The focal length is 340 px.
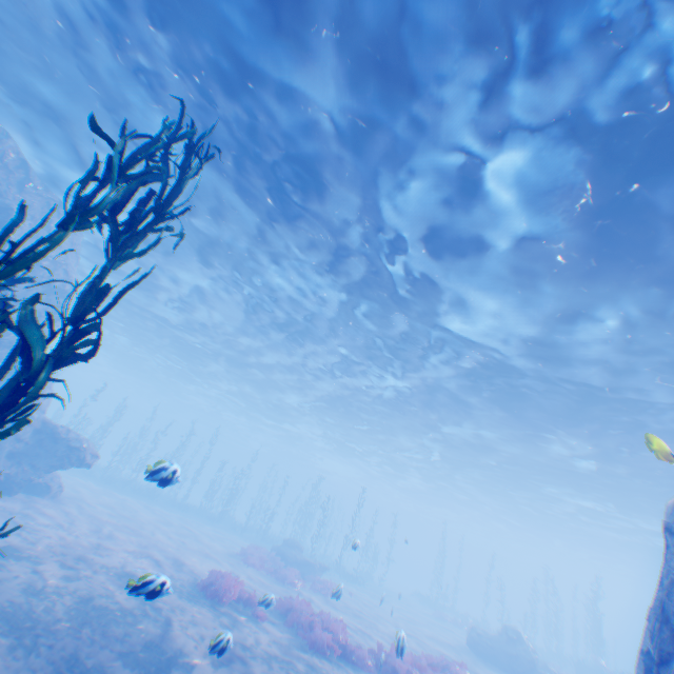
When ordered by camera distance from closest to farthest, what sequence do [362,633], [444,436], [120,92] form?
[120,92] < [362,633] < [444,436]

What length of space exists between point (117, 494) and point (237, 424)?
33.3m

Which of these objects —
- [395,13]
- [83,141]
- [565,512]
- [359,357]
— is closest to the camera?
[395,13]

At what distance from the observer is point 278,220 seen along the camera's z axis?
13492 millimetres

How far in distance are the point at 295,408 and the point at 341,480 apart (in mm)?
44862

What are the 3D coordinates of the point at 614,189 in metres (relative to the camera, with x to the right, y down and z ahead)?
(6.99, -3.73, 8.48)

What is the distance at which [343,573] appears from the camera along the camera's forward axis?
3152 cm

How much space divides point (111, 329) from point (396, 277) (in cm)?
3374

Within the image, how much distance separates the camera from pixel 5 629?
6441mm

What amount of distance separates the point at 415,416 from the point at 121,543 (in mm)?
19685

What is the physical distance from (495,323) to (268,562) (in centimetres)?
2110

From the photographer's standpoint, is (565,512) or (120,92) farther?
(565,512)

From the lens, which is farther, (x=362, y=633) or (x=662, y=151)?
(x=362, y=633)

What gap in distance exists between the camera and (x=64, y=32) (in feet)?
32.7

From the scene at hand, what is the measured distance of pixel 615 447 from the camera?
770 inches

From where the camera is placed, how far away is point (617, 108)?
284 inches

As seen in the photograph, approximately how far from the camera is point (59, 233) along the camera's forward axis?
3559 millimetres

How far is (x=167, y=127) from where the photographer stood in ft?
15.0

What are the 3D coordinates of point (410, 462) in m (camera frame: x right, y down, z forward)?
(8.57, 14.73, 39.44)

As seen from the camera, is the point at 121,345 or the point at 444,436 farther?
the point at 121,345

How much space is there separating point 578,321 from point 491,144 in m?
7.74

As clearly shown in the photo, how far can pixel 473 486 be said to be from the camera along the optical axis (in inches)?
1512

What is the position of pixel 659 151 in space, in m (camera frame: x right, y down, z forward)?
(7.23, -4.16, 7.55)
